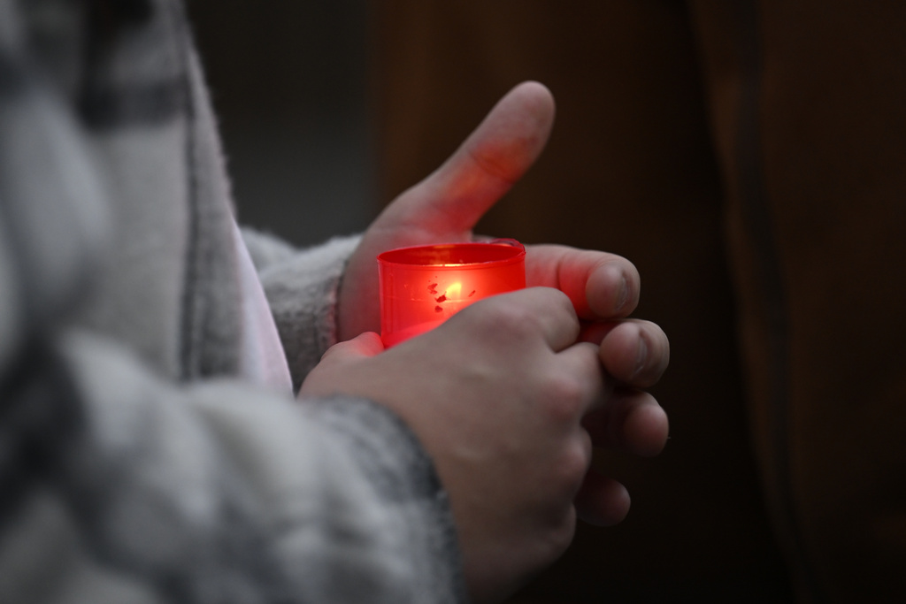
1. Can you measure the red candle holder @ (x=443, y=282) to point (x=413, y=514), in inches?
The distance separating the red candle holder @ (x=443, y=282) and point (x=413, y=514) is roughly 4.4 in.
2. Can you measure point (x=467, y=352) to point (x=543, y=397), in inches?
The distance separating point (x=467, y=352) and point (x=543, y=397) is roughly 1.2 in.
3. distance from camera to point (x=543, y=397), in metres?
Point (x=543, y=397) has a depth from the camera of 0.336 m.
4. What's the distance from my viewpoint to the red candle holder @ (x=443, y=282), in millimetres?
The camera sees the red candle holder @ (x=443, y=282) at a depth of 387 mm.
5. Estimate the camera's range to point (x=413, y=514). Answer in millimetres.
The camera sees point (x=413, y=514) at a depth of 307 mm.
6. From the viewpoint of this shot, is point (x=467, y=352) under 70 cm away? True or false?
true
